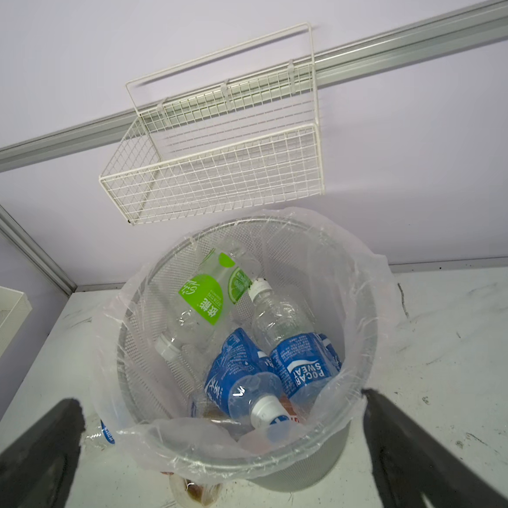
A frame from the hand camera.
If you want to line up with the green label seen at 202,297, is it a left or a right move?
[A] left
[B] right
A
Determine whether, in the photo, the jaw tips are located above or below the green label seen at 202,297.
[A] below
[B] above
A
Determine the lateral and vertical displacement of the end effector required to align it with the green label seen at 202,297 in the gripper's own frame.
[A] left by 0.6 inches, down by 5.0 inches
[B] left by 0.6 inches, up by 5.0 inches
A
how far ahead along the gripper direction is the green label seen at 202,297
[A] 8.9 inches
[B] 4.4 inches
A
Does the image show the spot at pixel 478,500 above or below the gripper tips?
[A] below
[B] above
A
